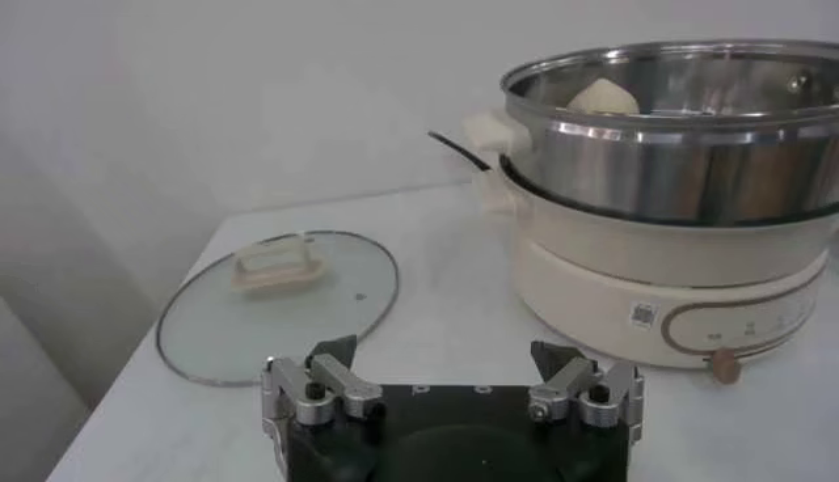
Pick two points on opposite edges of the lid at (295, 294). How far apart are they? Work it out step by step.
Real size ~ 27.7 cm
Edge pixels: (160, 356), (390, 252)
Size in the image = sqrt((390 - 160)**2 + (356 - 252)**2) = 252 px
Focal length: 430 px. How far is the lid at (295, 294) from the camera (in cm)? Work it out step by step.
Depth = focal length * real size / size in the image = 430 * 27.7 / 252 = 47.3 cm
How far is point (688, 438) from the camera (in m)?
0.311
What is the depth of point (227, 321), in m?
0.475
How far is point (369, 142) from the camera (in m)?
0.680
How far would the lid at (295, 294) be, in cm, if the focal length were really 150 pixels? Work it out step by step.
Depth = focal length * real size / size in the image = 150 * 27.7 / 252 = 16.5 cm
